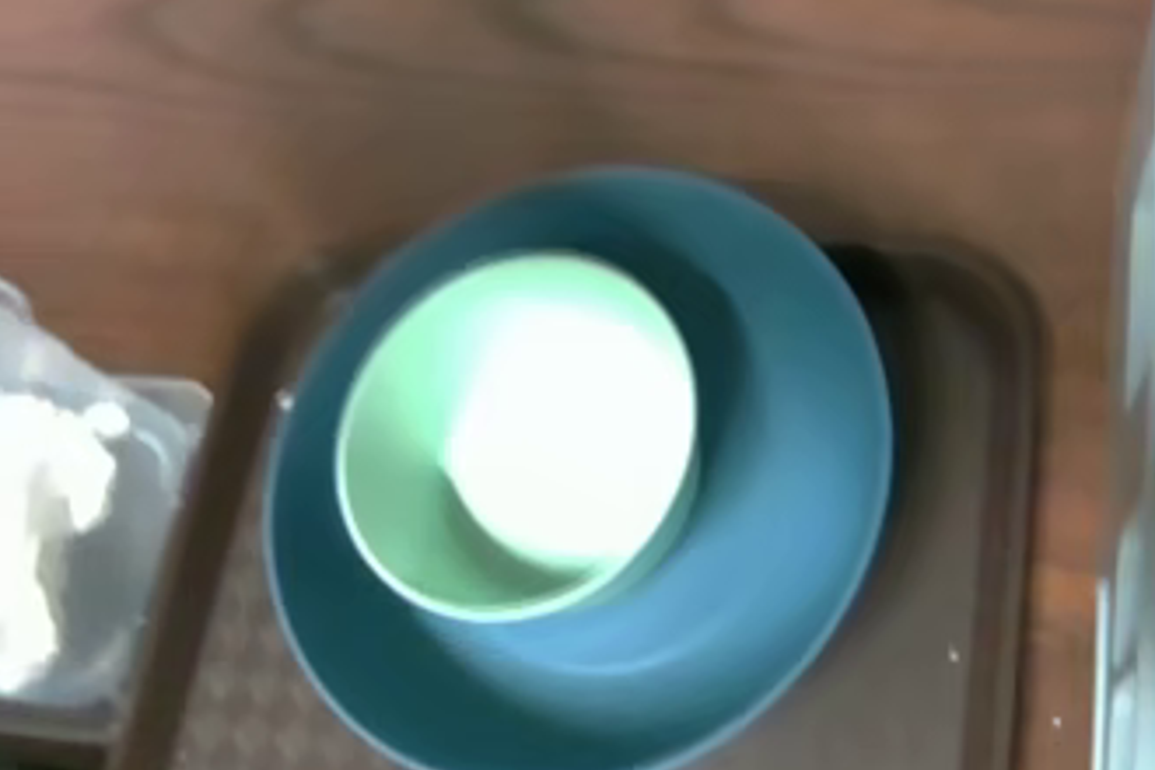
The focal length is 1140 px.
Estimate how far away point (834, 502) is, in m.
0.351
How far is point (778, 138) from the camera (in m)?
0.426
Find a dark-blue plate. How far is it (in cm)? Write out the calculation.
Pixel: (554, 705)
Opposite edges: (388, 750), (775, 213)
Apparent size = √((775 - 388)² + (750 - 213)²) = 662 px
True size ≈ 20.1 cm
Depth = focal length · true size / apparent size = 1140 · 20.1 / 662 = 34.6 cm
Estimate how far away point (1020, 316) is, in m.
0.377
